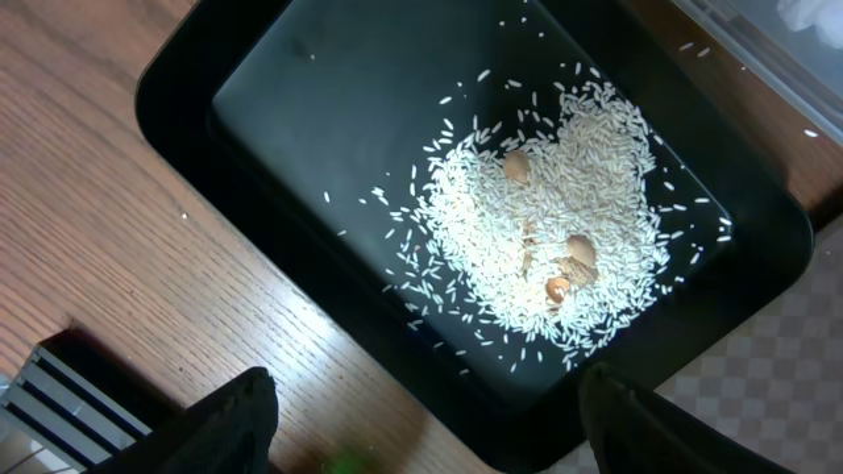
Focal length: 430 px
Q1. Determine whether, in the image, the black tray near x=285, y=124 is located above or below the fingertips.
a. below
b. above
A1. b.

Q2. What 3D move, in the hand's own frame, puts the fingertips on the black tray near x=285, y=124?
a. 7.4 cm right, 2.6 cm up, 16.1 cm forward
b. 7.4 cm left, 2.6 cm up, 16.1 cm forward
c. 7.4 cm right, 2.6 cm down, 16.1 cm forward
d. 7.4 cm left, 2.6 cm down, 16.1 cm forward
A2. b.

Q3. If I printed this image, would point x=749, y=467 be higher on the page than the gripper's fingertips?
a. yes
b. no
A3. b.

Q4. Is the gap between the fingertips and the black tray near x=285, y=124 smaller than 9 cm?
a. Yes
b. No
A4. b.

